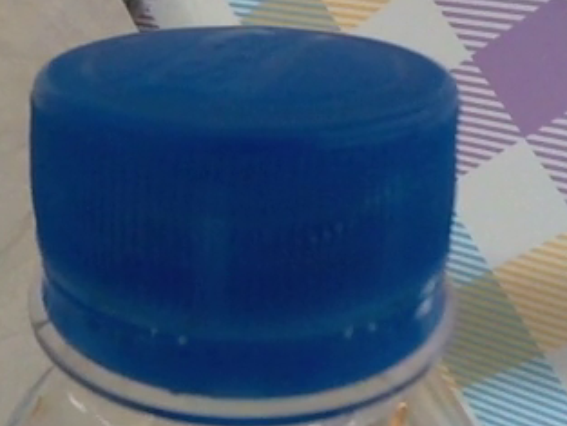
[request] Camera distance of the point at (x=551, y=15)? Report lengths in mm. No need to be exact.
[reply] 619
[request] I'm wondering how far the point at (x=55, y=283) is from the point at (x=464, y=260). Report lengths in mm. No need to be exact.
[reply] 645
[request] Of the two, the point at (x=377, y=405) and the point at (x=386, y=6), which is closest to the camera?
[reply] point at (x=377, y=405)
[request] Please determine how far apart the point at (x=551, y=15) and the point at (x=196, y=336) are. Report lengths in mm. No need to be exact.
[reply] 628
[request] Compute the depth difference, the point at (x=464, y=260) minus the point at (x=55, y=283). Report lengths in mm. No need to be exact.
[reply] 615
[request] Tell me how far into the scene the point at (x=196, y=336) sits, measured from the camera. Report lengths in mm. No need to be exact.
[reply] 64
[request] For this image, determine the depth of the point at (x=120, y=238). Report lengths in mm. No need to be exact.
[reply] 63
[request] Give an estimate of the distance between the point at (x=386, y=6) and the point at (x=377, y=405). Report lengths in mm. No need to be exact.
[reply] 654
